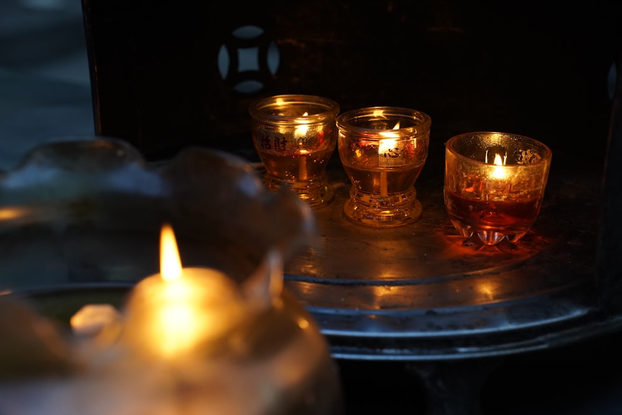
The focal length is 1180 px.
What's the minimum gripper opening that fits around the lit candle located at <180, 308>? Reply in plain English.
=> The lit candle located at <180, 308> is approximately 4.8 cm in width.
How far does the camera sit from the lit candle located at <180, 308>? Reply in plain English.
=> As far as I can tell, the lit candle located at <180, 308> is 46.3 cm from the camera.
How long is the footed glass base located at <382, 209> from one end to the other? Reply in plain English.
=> The length of the footed glass base located at <382, 209> is about 5.0 cm.
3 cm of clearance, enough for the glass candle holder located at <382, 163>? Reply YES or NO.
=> NO
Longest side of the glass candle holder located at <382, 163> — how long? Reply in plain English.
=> The overall length of the glass candle holder located at <382, 163> works out to 7.5 cm.
